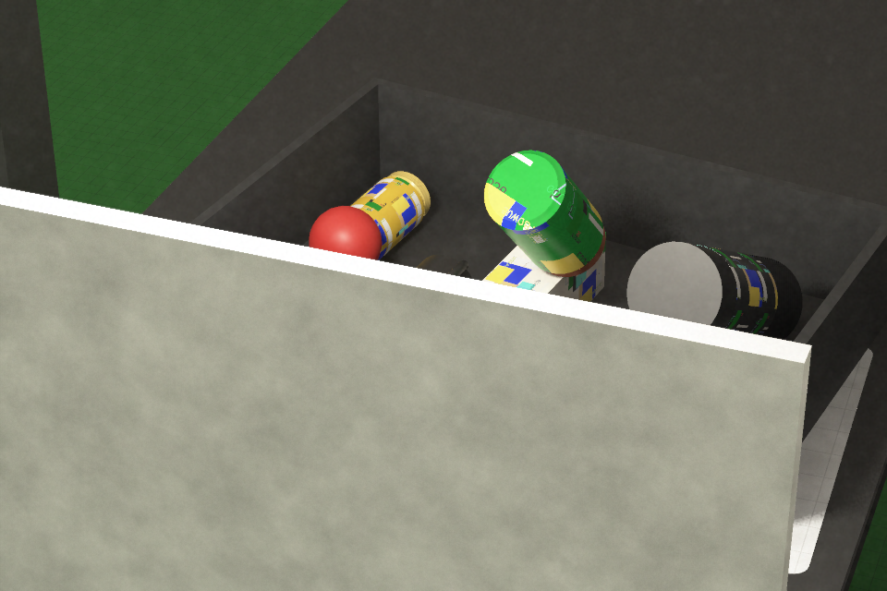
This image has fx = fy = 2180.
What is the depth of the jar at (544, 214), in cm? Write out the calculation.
Physical size ≈ 7.8 cm
Edges: (513, 241), (578, 187)
Size in the image = √((578 - 513)² + (241 - 187)²) = 85 px
Depth = focal length · physical size / size in the image = 2180 · 7.8 / 85 = 200.0 cm
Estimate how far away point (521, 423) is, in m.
1.383
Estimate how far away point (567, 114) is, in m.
2.547
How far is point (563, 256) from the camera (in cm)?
205.9
